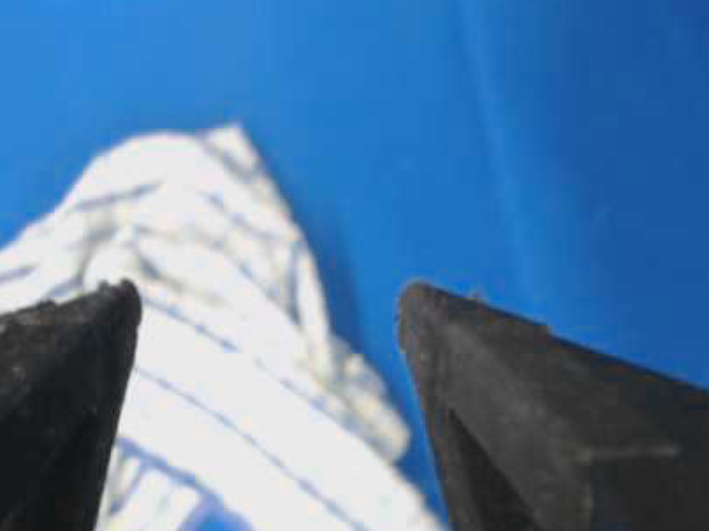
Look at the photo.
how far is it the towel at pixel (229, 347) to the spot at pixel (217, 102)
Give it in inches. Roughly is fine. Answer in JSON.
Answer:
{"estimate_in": 4}
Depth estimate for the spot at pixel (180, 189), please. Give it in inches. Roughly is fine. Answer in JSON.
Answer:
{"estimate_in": 18}
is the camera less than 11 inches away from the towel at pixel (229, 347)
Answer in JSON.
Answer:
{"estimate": false}
